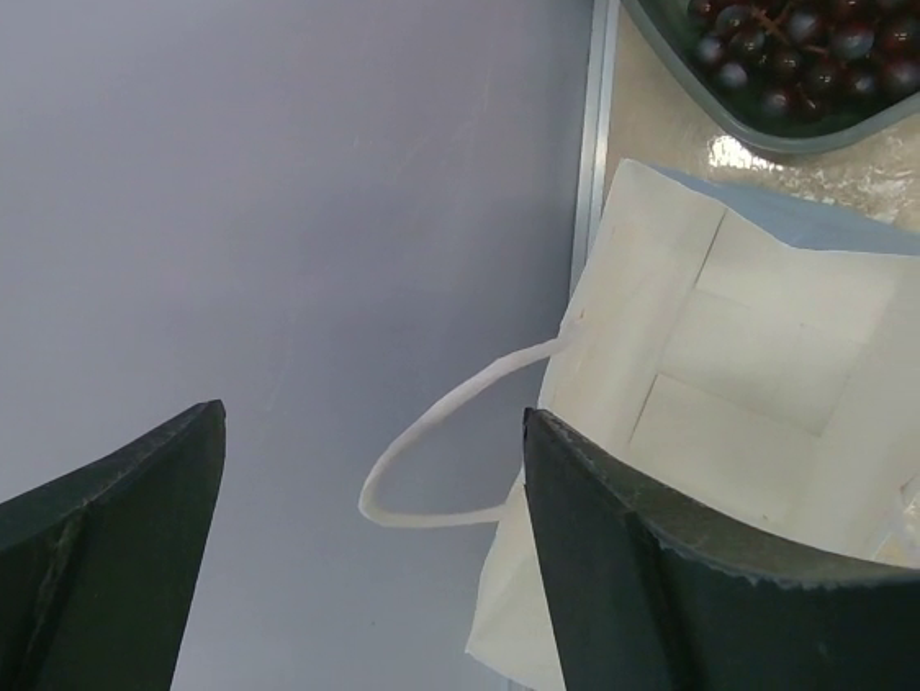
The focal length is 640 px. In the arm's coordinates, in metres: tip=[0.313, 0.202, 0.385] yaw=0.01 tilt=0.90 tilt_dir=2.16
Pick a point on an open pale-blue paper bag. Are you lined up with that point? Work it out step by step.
Open pale-blue paper bag: pixel (740, 382)
Where the gripper would land if lowered straight down: (687, 285)
Gap right in the image ≈ 0.039 m
Gap up in the image ≈ -0.066 m
Image right, in the arm's axes = (cos(yaw), sin(yaw)) = (cos(0.01), sin(0.01)) = (1.000, 0.010)
Image up, in the arm's axes = (-sin(yaw), cos(yaw)) = (-0.010, 1.000)
Move = gap right × image right + gap up × image up = 0.039 × (1.000, 0.010) + (-0.066) × (-0.010, 1.000) = (0.040, -0.066) m
Goal = tip + move = (0.313, 0.202) + (0.040, -0.066) = (0.353, 0.136) m
Distance to move = √(0.040² + (-0.066)²) = 0.077 m
Lined up (within 0.02 m)? 0.077 ≥ 0.02, so no
